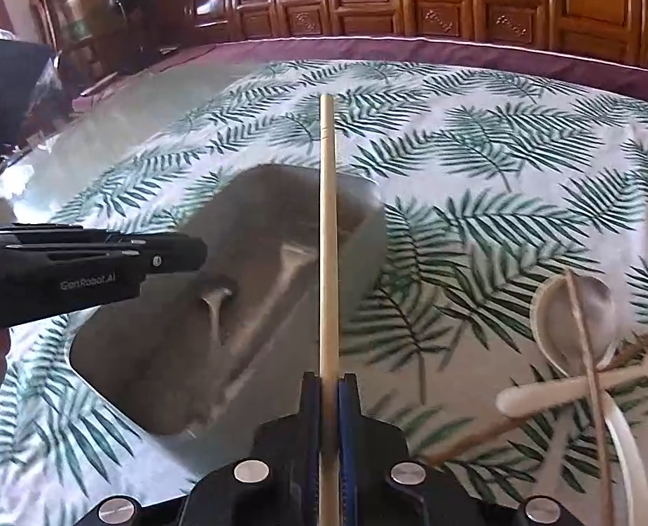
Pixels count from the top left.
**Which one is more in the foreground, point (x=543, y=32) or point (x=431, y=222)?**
Point (x=431, y=222).

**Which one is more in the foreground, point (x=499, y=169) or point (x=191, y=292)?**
Point (x=191, y=292).

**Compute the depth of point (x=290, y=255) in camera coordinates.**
321 millimeters.

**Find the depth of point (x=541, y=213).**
311 millimeters.

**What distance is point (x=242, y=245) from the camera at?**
336 millimeters.

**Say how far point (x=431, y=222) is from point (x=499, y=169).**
103 millimeters.

